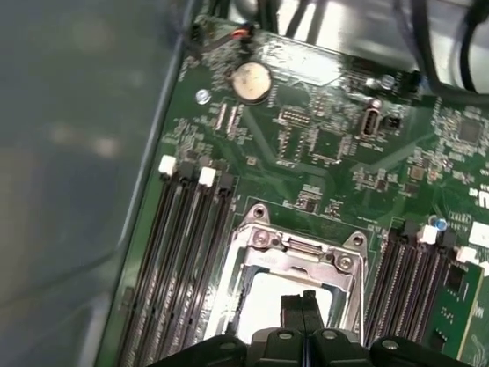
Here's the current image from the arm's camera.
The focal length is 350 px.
Depth to the chip at (470, 128), please. I need it in m. Answer: 0.19
What is the true 3D distance from the chip at (470, 128) to the green circuit board at (297, 153)? I need it in m. Answer: 0.10
How far does the green circuit board lie from the point of view of this shot? I need it in m. Answer: 0.19
